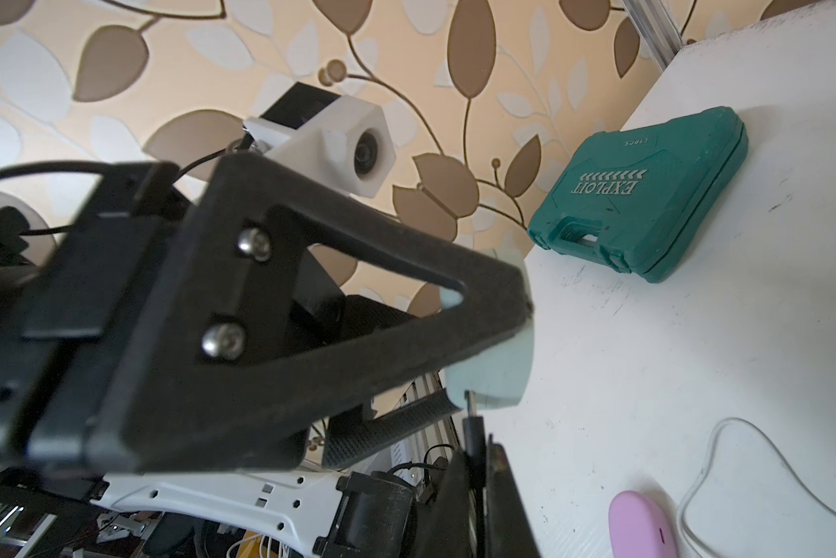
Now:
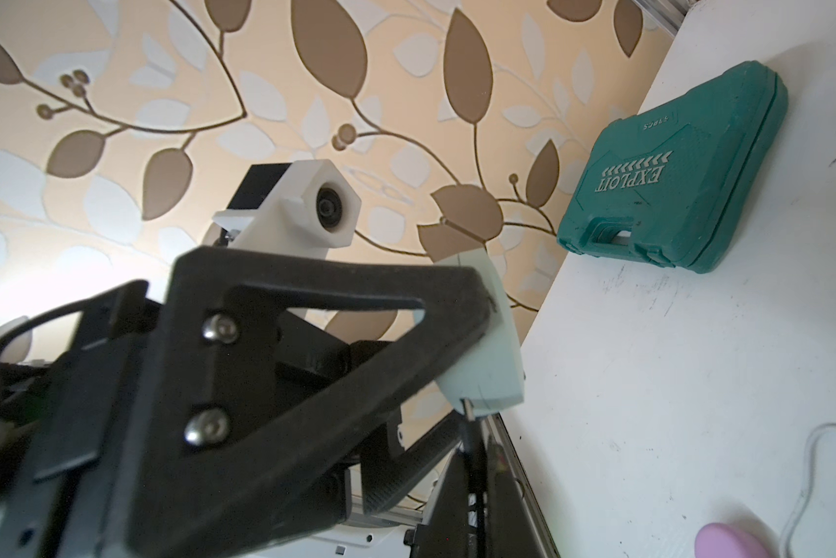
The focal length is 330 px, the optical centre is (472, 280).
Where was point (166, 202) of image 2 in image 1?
[108, 88]
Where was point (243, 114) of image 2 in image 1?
[221, 14]
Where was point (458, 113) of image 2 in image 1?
[455, 83]
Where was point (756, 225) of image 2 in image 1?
[704, 249]
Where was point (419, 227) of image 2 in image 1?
[395, 188]
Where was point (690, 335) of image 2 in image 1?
[633, 334]
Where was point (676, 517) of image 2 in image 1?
[595, 487]
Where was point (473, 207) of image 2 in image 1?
[452, 181]
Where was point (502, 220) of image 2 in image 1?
[477, 201]
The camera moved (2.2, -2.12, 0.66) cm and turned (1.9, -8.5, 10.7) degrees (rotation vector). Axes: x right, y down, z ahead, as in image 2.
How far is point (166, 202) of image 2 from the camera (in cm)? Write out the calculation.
In image 1: (108, 88)
Lens distortion: small, but non-square pixels can throw off triangulation
Estimated depth ≈ 47.9 cm
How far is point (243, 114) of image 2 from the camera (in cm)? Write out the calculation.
In image 1: (221, 14)
Lens distortion: small, but non-square pixels can throw off triangulation
Estimated depth ≈ 47.3 cm
